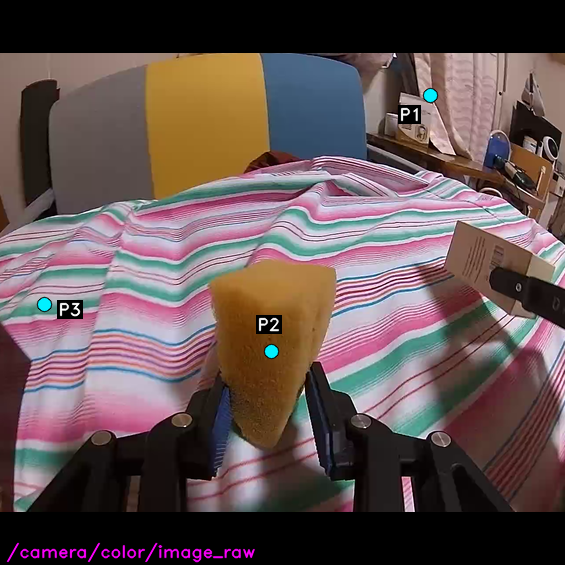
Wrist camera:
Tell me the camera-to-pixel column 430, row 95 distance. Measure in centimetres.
Around 88.3 centimeters
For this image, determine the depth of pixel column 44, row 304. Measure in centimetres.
Around 17.1 centimeters
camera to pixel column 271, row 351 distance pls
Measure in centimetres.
Around 9.1 centimeters
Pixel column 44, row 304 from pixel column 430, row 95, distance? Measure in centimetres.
Around 145.3 centimeters
